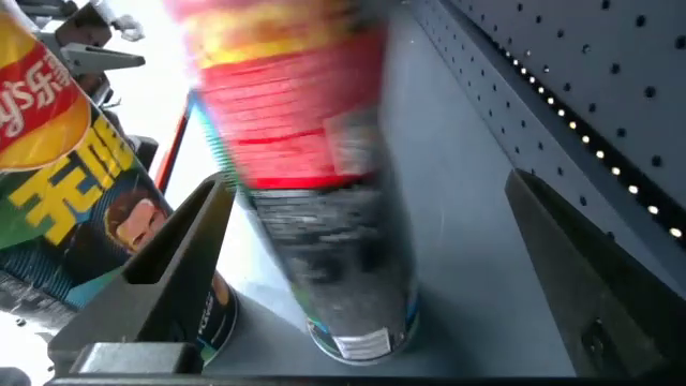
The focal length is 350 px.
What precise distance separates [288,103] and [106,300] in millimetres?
56

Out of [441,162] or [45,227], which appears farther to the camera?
[441,162]

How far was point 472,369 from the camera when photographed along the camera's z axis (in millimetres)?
182

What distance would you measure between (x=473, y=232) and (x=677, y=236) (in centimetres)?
10.3

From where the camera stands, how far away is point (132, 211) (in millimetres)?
144

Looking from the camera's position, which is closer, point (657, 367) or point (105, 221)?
point (657, 367)

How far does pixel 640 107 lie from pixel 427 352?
0.170 m

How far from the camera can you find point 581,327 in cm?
8.3

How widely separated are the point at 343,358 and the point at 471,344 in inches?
2.78

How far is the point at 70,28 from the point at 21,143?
38.3 centimetres

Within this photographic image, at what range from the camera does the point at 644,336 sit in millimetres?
64

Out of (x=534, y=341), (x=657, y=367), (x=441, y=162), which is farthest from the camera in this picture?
(x=441, y=162)

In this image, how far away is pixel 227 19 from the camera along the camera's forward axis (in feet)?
0.178

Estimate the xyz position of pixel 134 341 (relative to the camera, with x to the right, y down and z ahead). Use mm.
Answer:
(-38, 28, 64)

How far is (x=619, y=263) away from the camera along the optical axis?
79 mm

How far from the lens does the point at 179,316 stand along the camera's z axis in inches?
3.27

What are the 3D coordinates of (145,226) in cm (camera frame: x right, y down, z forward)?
(-8.5, 1.5, 15.0)

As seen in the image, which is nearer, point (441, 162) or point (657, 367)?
point (657, 367)

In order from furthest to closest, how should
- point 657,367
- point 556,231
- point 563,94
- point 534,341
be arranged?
point 563,94, point 534,341, point 556,231, point 657,367

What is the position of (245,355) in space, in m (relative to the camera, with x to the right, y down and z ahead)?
(-0.055, 0.095, 0.202)

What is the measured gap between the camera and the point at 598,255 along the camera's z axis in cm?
8.1

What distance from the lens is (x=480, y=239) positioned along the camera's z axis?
0.235 meters
